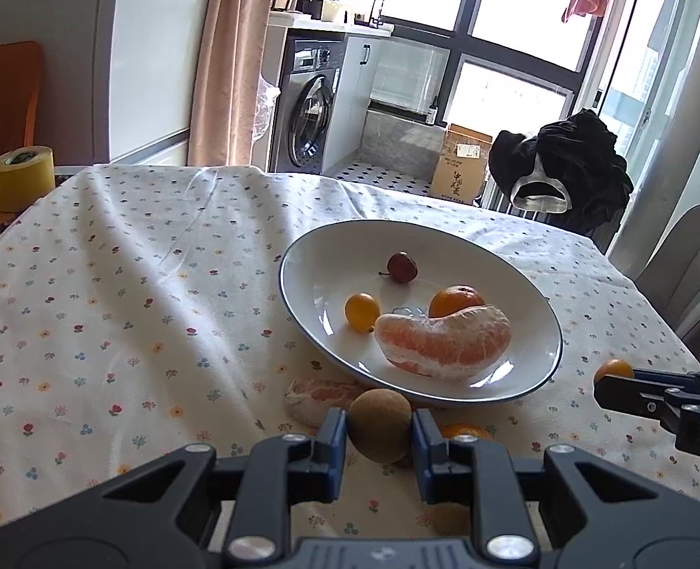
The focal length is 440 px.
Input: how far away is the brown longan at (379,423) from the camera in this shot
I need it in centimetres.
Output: 13.6 centimetres.
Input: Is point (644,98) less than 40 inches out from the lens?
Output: No.
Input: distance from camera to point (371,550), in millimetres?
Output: 56 millimetres.
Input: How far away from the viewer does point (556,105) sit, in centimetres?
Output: 244.0 centimetres.
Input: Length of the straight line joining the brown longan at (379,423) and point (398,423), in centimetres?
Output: 0.6 centimetres.
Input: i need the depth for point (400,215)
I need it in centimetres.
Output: 49.5 centimetres.
